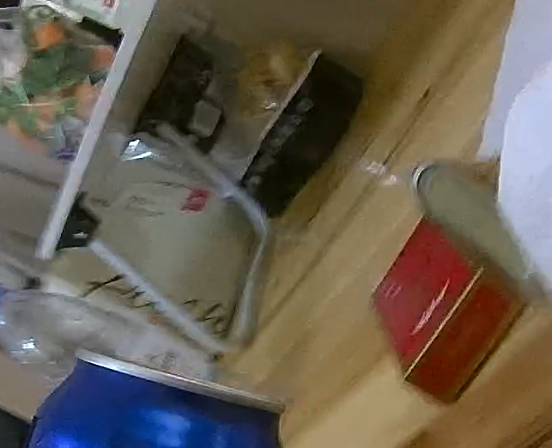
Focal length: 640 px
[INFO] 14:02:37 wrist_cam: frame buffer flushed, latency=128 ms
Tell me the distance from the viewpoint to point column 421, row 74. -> Estimated at 0.500 m.
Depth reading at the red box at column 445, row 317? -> The depth is 0.234 m.
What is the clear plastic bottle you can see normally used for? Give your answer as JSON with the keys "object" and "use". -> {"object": "clear plastic bottle", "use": "holding liquids such as drinks"}
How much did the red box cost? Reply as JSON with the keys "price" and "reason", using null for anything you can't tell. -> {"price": null, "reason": "The price can't be told from the photo."}
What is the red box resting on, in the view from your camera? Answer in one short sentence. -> The red box is resting on a wooden surface.
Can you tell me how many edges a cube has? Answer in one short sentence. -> A cube has twelve edges.
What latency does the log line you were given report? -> 128 ms
